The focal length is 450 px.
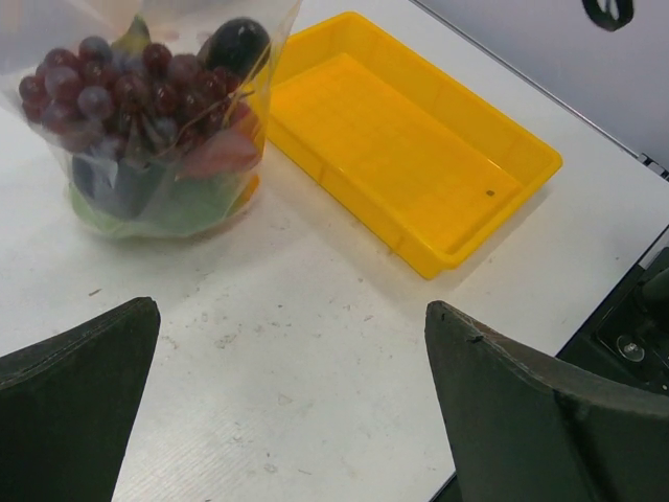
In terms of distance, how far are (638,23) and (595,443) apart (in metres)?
0.835

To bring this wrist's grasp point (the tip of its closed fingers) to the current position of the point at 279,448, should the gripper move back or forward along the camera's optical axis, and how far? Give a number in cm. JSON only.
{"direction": "forward", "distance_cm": 24.2}

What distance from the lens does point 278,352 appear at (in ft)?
1.431

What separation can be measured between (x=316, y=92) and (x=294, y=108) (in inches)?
1.91

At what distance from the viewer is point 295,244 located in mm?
505

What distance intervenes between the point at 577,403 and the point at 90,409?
0.098 m

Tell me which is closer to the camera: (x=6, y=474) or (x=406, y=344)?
(x=6, y=474)

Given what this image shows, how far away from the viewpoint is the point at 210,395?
0.403 metres

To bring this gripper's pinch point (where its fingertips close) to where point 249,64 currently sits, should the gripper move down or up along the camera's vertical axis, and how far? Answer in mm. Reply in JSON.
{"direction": "up", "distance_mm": 151}

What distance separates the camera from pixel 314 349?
44.5 cm

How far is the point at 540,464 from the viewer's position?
0.077m

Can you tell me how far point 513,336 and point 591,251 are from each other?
0.584 ft

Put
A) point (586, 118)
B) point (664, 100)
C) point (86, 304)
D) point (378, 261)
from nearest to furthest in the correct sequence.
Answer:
point (86, 304)
point (378, 261)
point (664, 100)
point (586, 118)

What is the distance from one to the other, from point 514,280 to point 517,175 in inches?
6.19

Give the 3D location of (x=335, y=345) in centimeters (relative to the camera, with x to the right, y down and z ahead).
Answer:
(0.0, 9.4, 45.1)

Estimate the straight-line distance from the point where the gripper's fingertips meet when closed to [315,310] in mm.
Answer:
322

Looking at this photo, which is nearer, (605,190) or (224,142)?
(224,142)

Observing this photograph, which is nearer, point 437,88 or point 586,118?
point 437,88

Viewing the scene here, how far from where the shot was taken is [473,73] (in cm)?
73.7

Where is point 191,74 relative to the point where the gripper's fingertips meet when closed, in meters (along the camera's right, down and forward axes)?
(-0.082, -0.137, 0.151)

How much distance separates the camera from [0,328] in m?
0.397

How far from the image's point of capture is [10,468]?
0.072 m

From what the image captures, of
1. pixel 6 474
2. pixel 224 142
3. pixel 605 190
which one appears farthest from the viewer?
pixel 605 190

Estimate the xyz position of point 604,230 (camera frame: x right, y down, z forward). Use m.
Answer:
(0.349, -0.026, 0.605)

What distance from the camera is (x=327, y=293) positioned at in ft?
1.577

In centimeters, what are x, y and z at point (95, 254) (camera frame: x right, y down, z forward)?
(-24.9, 0.4, 45.4)

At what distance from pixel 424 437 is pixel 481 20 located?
0.735m
